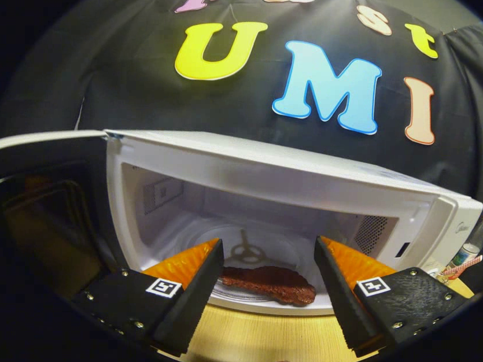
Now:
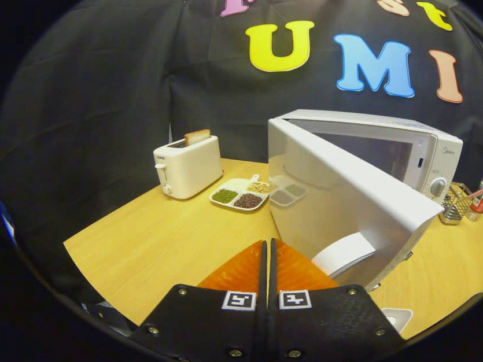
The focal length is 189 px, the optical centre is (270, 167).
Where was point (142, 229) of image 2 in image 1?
out of view
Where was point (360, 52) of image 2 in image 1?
[315, 67]
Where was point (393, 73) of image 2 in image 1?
[353, 99]
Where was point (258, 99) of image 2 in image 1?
[164, 114]
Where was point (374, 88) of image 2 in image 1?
[324, 116]
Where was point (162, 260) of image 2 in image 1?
out of view
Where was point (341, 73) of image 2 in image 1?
[282, 91]
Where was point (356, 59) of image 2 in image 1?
[308, 75]
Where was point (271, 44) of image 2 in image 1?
[205, 46]
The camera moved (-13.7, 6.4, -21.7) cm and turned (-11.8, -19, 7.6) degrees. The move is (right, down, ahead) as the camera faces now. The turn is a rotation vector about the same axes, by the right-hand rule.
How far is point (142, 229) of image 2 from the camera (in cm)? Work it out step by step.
Same point in image 1: out of view, so can't triangulate
Estimated depth ≈ 36.0 cm
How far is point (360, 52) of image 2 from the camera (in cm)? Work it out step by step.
Same point in image 1: (315, 67)
Lens distortion: too large to triangulate
Estimated depth ≈ 57.8 cm
